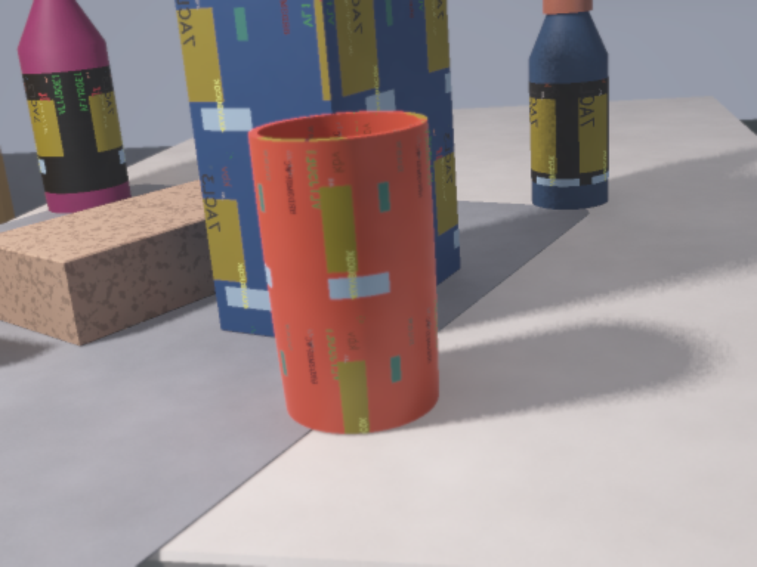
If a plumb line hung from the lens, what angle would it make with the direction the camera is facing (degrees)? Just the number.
72

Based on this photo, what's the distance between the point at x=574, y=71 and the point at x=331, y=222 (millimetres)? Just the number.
312

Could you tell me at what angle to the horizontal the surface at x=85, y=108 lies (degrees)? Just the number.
90

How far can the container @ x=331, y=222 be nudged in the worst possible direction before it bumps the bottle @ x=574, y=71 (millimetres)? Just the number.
252

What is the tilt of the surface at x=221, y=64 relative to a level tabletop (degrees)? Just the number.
90

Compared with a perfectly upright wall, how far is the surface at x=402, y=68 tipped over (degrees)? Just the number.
0

